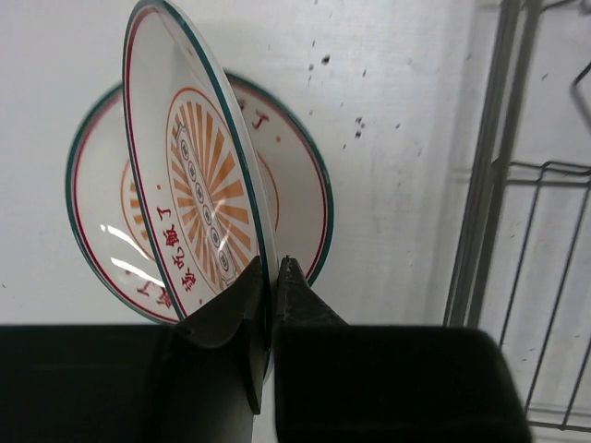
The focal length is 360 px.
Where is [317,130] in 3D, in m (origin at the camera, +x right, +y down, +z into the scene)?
(0.020, -0.066, 0.254)

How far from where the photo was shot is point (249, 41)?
241 millimetres

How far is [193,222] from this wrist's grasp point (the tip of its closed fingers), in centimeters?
6.5

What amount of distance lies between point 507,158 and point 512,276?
0.09 m

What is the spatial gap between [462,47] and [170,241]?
21.7cm

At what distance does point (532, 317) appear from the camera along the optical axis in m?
0.27

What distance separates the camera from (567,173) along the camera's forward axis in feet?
0.79

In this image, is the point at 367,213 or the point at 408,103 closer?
the point at 408,103

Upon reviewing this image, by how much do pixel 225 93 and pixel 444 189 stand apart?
0.619 ft

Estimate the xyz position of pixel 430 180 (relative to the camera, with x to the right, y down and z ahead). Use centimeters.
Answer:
(10.0, -3.1, 25.4)

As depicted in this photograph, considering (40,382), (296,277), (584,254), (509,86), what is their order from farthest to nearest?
(584,254) → (509,86) → (296,277) → (40,382)

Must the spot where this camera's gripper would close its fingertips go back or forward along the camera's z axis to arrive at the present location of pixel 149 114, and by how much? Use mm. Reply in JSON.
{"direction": "forward", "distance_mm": 31}

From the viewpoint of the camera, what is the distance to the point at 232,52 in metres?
0.24

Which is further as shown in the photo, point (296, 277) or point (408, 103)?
point (408, 103)

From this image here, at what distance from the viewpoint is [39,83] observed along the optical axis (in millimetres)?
268

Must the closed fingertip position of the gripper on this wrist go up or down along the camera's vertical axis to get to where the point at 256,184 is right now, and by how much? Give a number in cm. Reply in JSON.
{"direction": "up", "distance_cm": 3.1}

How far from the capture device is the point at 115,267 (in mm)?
276

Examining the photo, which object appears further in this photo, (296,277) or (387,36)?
(387,36)

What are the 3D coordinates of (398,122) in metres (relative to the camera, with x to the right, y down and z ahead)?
(0.075, -0.070, 0.246)

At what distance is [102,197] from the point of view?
0.896 ft

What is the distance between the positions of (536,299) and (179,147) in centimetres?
27.3

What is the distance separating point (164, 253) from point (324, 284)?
129 millimetres

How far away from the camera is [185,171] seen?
7.10 inches

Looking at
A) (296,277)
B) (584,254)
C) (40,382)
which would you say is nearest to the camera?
(40,382)

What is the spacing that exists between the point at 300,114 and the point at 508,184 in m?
0.15

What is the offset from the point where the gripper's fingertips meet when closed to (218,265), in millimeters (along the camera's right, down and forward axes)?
(-31, 4, 41)

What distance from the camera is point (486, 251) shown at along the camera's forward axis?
26.4cm
